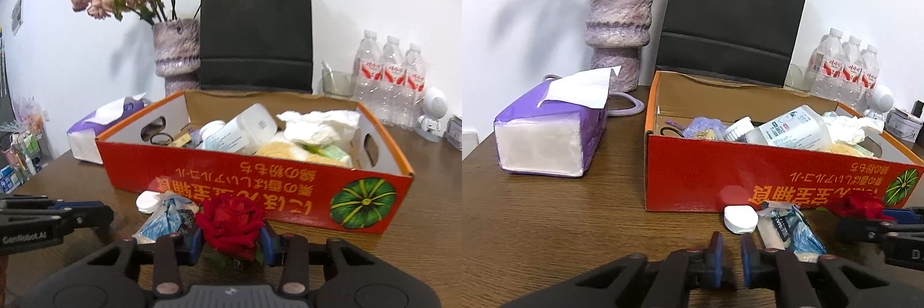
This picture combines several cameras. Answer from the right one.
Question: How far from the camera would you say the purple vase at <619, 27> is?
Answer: It's roughly 14.9 inches from the lens.

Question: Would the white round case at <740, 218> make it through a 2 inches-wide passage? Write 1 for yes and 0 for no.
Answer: 1

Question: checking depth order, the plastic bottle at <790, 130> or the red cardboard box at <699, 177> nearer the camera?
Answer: The red cardboard box is the nearer one.

